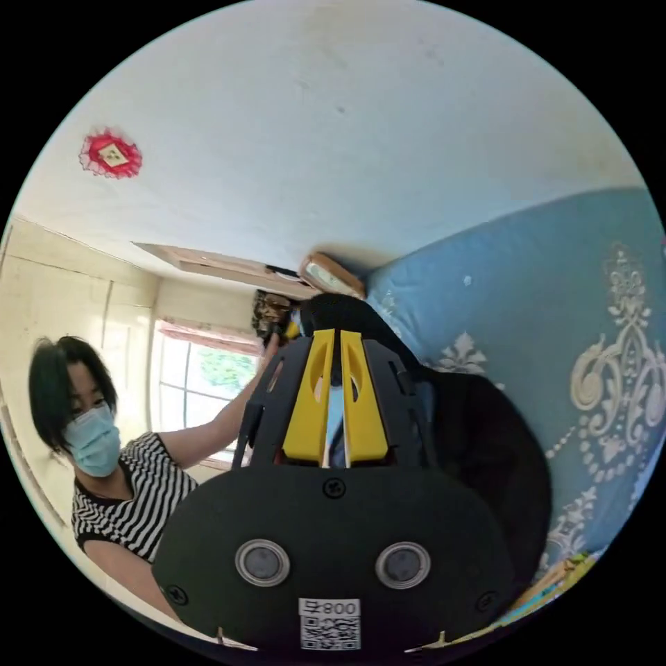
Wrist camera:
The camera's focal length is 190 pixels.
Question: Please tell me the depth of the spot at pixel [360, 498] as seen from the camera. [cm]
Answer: 4.2 centimetres

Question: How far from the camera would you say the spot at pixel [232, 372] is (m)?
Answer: 2.439 metres

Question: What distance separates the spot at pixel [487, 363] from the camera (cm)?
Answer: 28.8 centimetres

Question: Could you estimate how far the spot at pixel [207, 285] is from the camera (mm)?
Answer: 2136 millimetres

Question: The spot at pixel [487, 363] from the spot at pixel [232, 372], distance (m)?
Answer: 2.791 metres

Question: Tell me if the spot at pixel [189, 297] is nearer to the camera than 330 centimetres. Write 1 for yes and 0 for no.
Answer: 1

